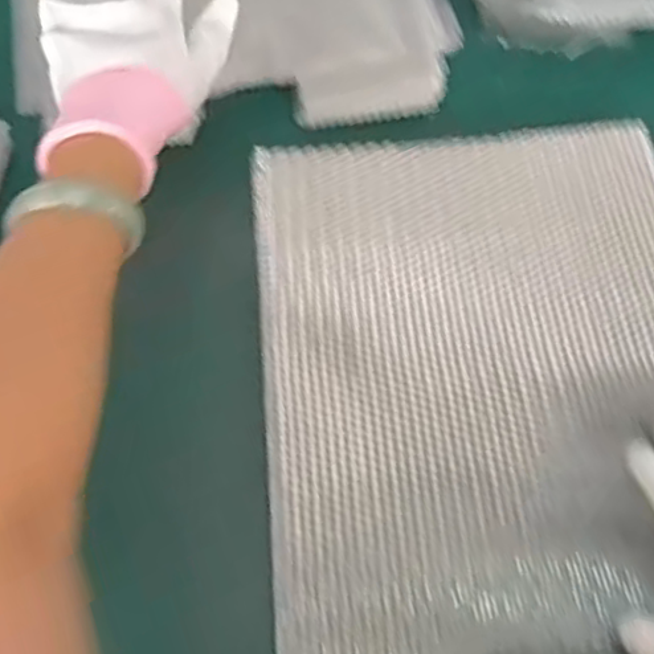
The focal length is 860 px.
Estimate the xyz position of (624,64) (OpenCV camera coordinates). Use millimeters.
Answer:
(202, -178, 559)

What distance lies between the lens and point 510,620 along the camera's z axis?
1.376 feet

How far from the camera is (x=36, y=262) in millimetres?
340

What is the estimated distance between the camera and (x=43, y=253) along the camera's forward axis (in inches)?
13.51

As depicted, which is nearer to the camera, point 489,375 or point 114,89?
point 114,89

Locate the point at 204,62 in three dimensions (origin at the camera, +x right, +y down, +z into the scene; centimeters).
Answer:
(-6.7, -14.4, 45.1)

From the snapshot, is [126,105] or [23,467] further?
[126,105]

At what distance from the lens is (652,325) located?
18.96 inches

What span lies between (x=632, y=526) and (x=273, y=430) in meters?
0.183

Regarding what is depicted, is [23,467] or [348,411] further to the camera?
[348,411]

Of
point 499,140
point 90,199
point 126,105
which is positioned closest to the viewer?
point 90,199

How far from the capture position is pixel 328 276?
1.622ft

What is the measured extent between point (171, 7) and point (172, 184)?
116 millimetres

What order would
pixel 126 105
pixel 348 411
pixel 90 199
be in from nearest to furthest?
pixel 90 199, pixel 126 105, pixel 348 411

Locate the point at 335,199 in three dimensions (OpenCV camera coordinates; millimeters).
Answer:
(5, -78, 514)

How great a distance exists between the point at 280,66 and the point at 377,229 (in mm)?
142

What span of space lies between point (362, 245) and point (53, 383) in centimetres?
22.3

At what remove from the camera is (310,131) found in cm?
54.1

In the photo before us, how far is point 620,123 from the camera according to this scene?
52.8 cm

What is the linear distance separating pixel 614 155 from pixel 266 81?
0.231 metres

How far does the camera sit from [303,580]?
1.394ft

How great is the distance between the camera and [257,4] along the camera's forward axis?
0.586 m

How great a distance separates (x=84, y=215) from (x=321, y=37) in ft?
0.882
